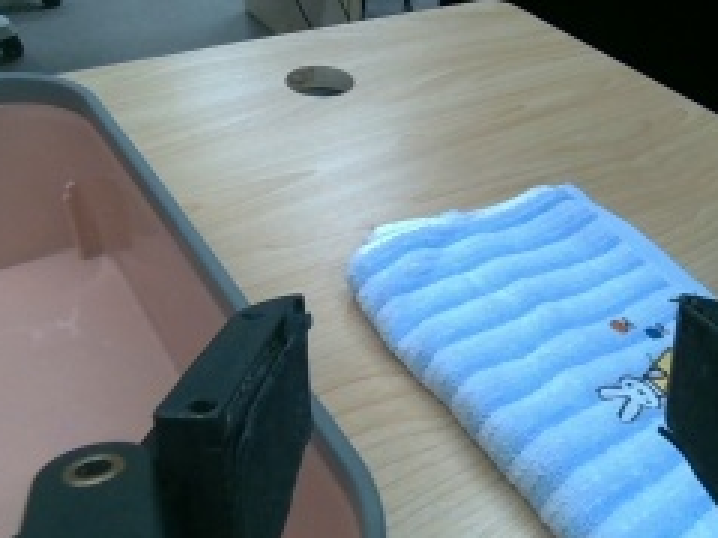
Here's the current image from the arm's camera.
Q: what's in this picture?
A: a blue striped towel with a little bunny design lies on a light wooden table beside a pink bin with a grey rim, with black gripper fingers in the foreground.
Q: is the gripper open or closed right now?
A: it's open.
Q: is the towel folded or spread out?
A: it's folded.
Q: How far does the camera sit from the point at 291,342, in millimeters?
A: around 90 mm
